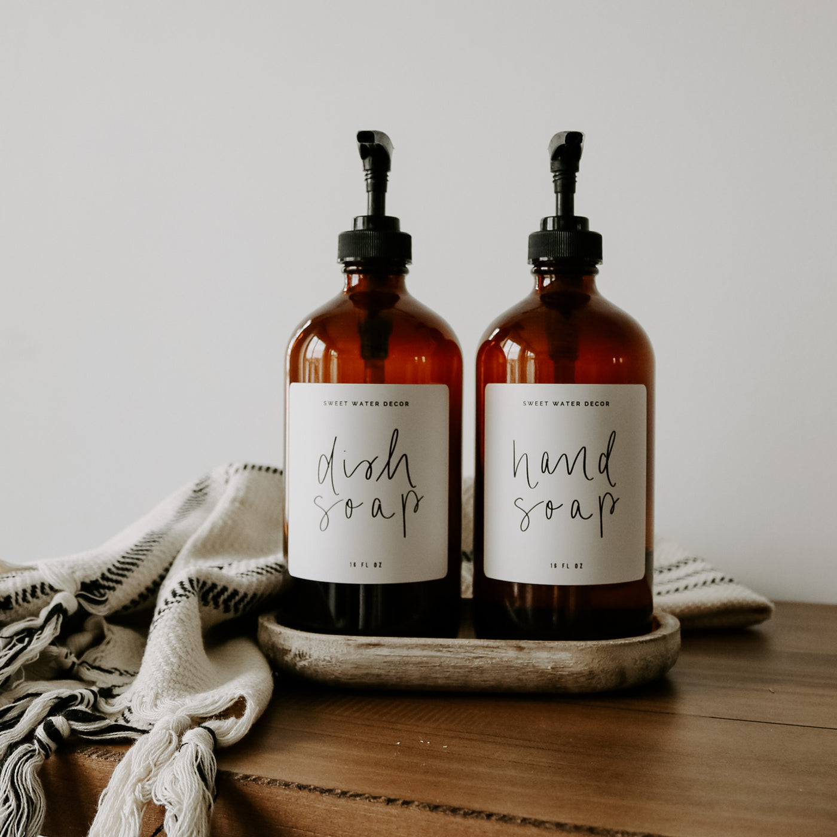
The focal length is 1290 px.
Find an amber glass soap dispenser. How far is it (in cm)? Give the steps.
Position in the image: (562, 445)
Opposite edges: (562, 637), (566, 135)
Apparent size = √((566 − 562)² + (637 − 135)²) = 502 px
Physical size ≈ 21.1 cm
Depth = focal length × physical size / apparent size = 1290 × 21.1 / 502 = 54.2 cm
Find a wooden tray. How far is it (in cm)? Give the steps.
Position in the image: (473, 661)
Opposite edges: (269, 658), (674, 661)
Apparent size = √((674 − 269)² + (661 − 658)²) = 405 px
Physical size ≈ 16.7 cm
Depth = focal length × physical size / apparent size = 1290 × 16.7 / 405 = 53.2 cm
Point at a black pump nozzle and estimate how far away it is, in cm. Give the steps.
Position in the image: (376, 219)
Opposite edges: (374, 257), (376, 131)
Apparent size = √((376 − 374)² + (257 − 131)²) = 126 px
Physical size ≈ 5.5 cm
Depth = focal length × physical size / apparent size = 1290 × 5.5 / 126 = 56.3 cm
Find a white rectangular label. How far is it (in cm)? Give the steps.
Position in the image: (565, 482)
Opposite edges: (563, 583), (565, 385)
Apparent size = √((565 − 563)² + (583 − 385)²) = 198 px
Physical size ≈ 8.2 cm
Depth = focal length × physical size / apparent size = 1290 × 8.2 / 198 = 53.4 cm
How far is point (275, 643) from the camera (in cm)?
54.9
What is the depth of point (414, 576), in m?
0.544
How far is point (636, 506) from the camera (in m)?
0.543
